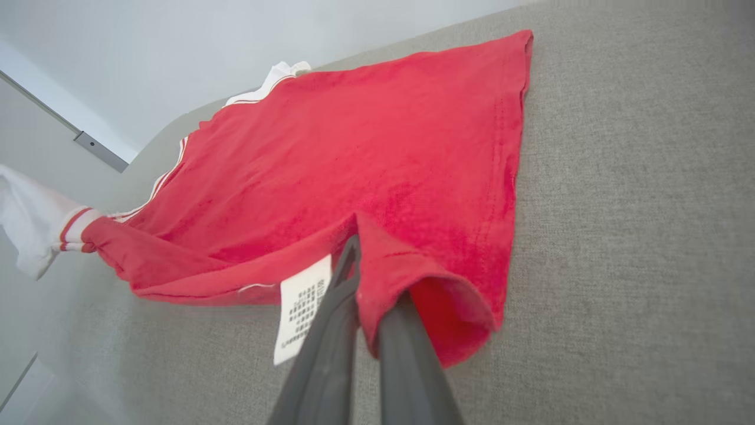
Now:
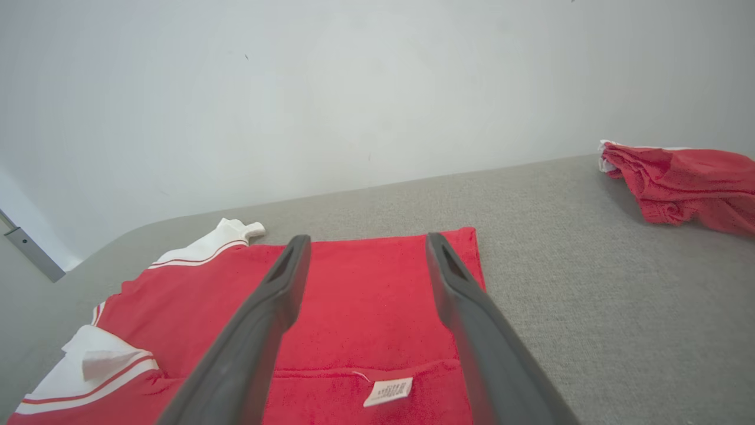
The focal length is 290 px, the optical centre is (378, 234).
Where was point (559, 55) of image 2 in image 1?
out of view
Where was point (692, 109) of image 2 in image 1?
out of view
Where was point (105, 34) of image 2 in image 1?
out of view
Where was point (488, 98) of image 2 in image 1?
out of view
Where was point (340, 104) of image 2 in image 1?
out of view
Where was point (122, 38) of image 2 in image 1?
out of view
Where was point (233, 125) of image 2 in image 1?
out of view
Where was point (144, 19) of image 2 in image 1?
out of view
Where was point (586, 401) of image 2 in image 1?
[696, 305]
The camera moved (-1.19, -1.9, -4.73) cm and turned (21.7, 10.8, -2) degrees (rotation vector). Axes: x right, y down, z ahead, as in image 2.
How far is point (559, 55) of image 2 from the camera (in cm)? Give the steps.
In image 1: out of view, so can't triangulate
Depth by eye ~ 47.0 cm
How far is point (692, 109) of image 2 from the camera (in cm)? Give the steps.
In image 1: out of view, so can't triangulate
Depth by eye ~ 47.3 cm
